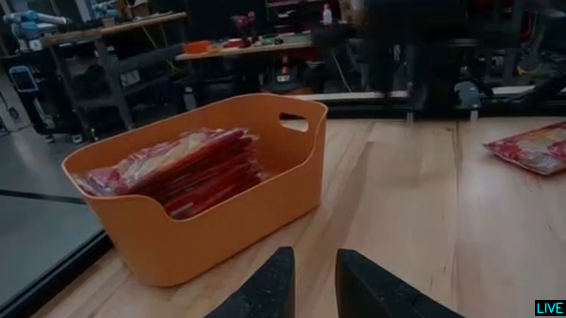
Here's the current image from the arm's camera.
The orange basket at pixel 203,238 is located 267mm from the end effector's fingertips.
